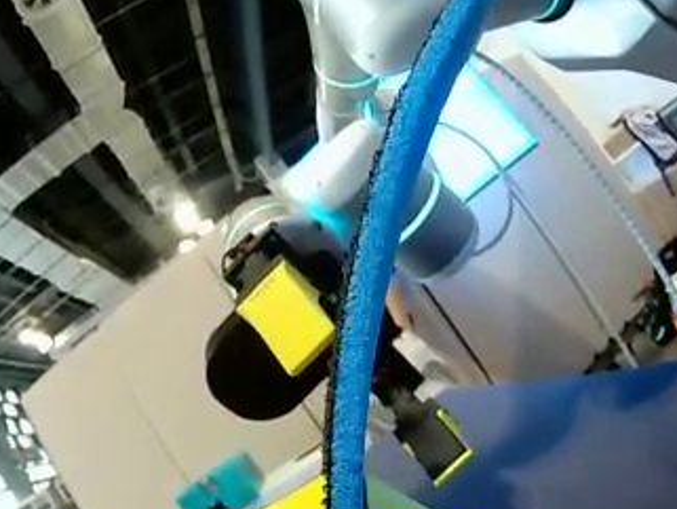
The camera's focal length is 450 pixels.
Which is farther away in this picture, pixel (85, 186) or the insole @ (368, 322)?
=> Pixel (85, 186).
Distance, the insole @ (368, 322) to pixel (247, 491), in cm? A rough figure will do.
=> Approximately 164 cm.
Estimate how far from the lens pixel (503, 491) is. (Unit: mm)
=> Approximately 350 mm.
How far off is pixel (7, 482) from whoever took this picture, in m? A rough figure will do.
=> Approximately 4.41 m.
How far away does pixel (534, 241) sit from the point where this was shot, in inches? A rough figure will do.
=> Approximately 89 in.
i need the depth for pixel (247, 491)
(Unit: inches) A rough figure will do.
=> Approximately 57 in.
